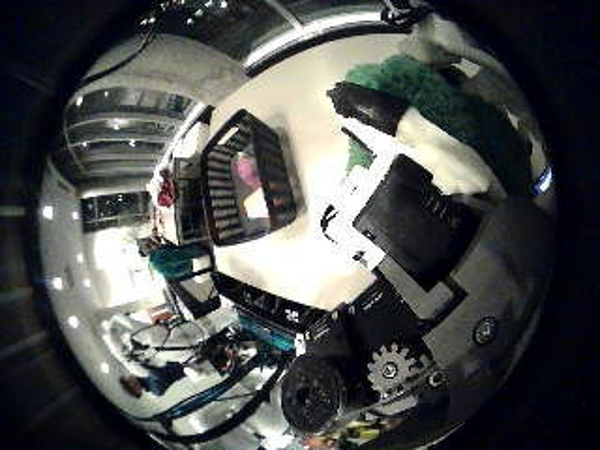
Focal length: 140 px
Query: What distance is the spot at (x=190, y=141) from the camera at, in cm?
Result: 154.6 cm
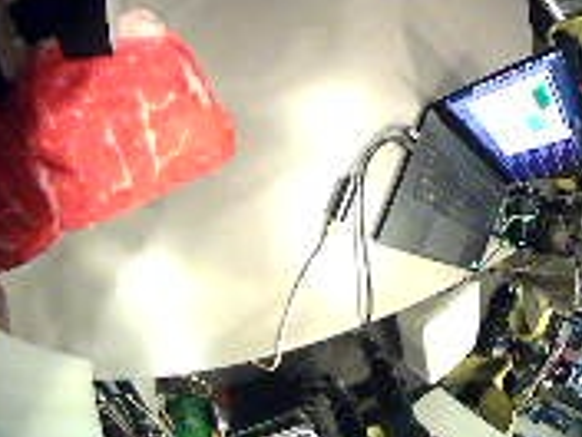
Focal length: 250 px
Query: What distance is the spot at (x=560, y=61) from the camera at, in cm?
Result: 14.8 cm
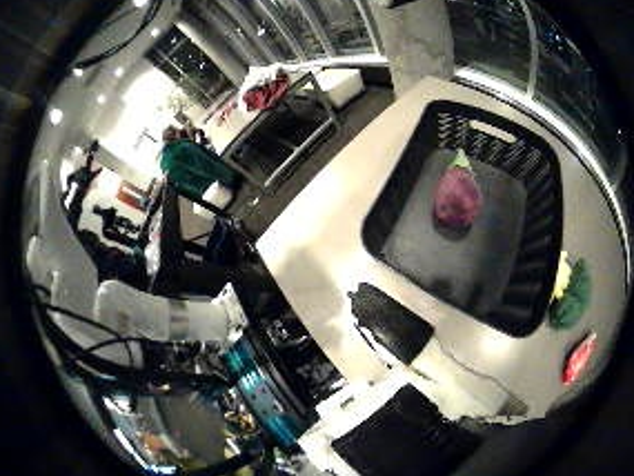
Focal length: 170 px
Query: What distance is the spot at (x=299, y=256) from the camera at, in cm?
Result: 42.6 cm
